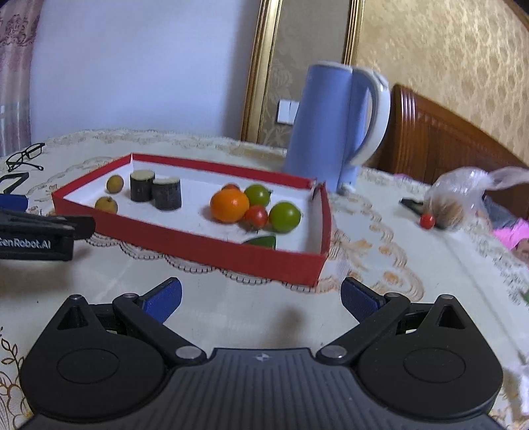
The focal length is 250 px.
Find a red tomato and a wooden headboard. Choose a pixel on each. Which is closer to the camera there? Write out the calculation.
Red tomato: pixel (256, 215), depth ≈ 26.5 cm
Wooden headboard: pixel (427, 141), depth ≈ 89.5 cm
Compare the depths: 26.5 < 89.5
Answer: red tomato
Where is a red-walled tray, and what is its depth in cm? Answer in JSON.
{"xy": [186, 233], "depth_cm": 19.4}
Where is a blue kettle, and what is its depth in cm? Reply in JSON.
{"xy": [329, 148], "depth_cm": 39.6}
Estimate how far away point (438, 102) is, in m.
0.898
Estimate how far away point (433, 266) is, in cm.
25.6
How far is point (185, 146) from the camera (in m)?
0.564
